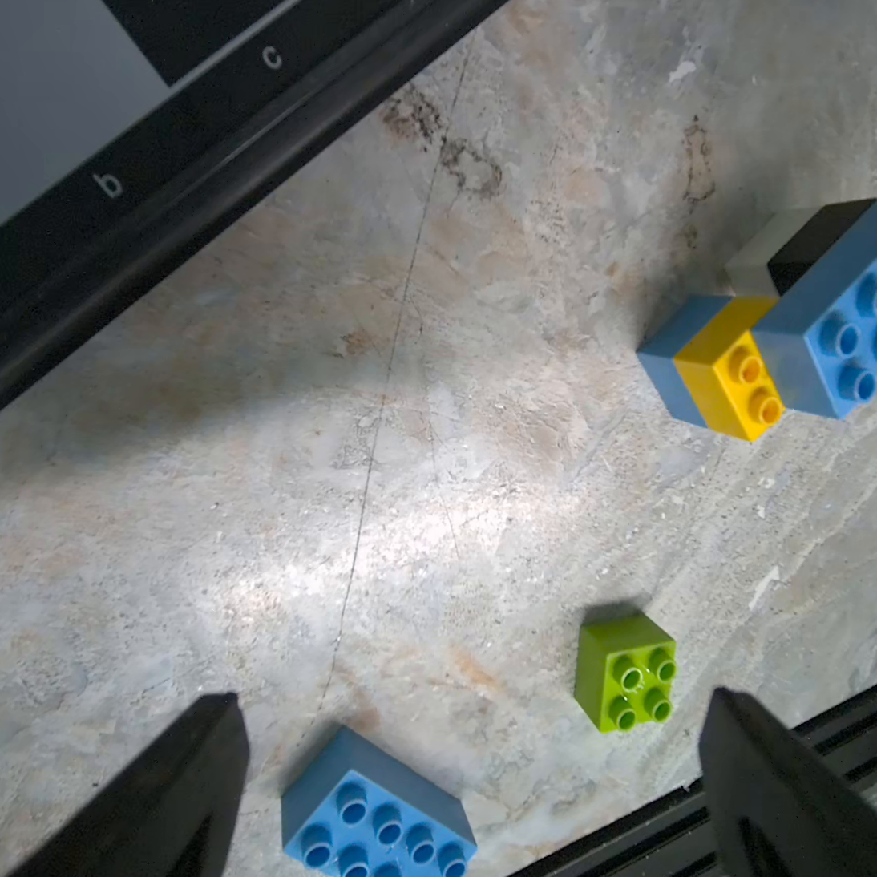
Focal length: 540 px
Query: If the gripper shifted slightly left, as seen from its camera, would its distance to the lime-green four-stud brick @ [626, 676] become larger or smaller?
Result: larger
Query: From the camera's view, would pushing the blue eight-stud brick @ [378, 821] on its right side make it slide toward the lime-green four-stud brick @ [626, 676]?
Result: no
